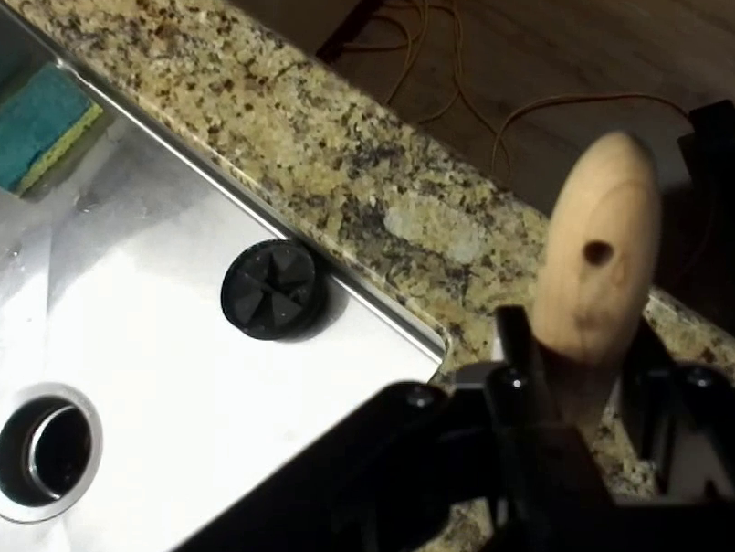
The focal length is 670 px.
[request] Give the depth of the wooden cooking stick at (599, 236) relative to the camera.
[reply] 12.8 cm.
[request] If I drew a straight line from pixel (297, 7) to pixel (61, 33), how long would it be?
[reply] 81.6 cm.
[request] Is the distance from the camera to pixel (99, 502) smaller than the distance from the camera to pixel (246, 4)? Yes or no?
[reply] Yes.
